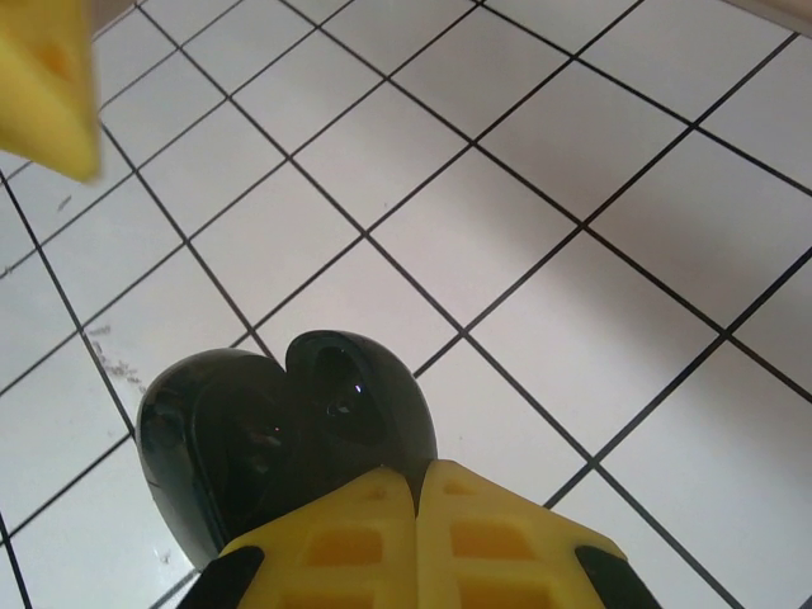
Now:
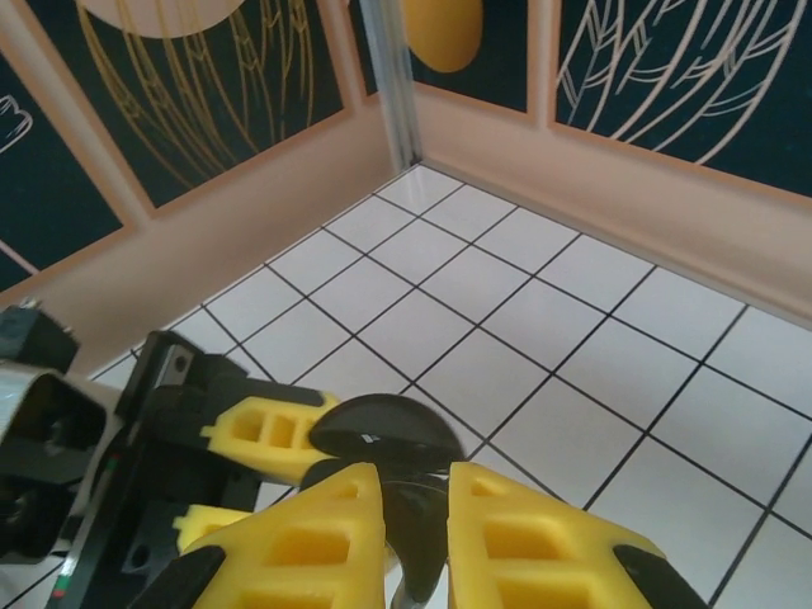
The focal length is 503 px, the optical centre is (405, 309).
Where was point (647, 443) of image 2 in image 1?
[581, 240]
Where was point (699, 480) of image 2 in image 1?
[640, 291]
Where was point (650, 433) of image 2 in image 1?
[588, 226]
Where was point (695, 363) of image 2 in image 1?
[684, 126]
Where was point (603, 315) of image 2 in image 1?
[565, 58]
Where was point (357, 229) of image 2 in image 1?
out of view
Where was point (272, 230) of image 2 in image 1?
out of view
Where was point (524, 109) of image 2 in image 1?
out of view
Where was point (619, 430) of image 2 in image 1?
[546, 222]
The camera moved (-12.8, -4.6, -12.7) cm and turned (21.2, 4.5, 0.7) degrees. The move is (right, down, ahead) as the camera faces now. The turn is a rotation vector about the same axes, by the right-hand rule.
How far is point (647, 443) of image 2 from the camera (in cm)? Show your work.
In image 1: (581, 240)
Lens distortion: small
Corrected for the turn = (581, 240) rotated by (-21.2, -4.5, -0.7) degrees = (540, 426)
Disparity in x = 540 - 647 = -107 px
Pixels from centre = 540 - 405 = 135 px
Depth = (focal length × move right - pixels from centre × move ahead) / disparity = (503 × (-12.8) - 135 × (-12.7)) / (-107) = (-6438.4 - (-1714.5)) / (-107) = -4723.9 / (-107) = 44.1 cm
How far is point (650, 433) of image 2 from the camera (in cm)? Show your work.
In image 1: (588, 226)
Lens distortion: small
Corrected for the turn = (588, 226) rotated by (-21.2, -4.5, -0.7) degrees = (545, 412)
Disparity in x = 545 - 650 = -105 px
Pixels from centre = 545 - 405 = 140 px
Depth = (focal length × move right - pixels from centre × move ahead) / disparity = (503 × (-12.8) - 140 × (-12.7)) / (-105) = (-6438.4 - (-1778)) / (-105) = -4660.4 / (-105) = 44.4 cm
